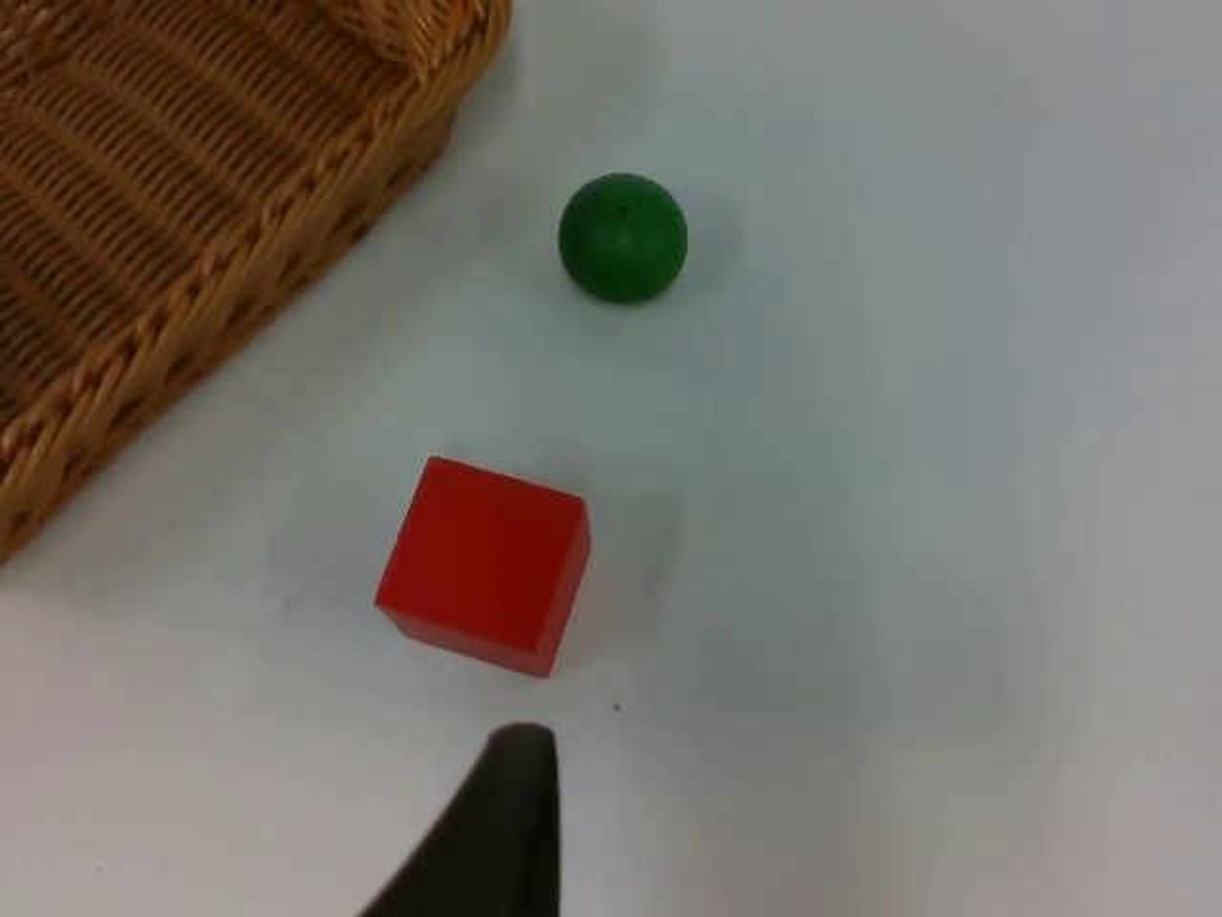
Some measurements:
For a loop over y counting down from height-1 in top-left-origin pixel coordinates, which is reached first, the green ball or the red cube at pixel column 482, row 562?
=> The red cube.
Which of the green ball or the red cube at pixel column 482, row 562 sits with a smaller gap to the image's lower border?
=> The red cube.
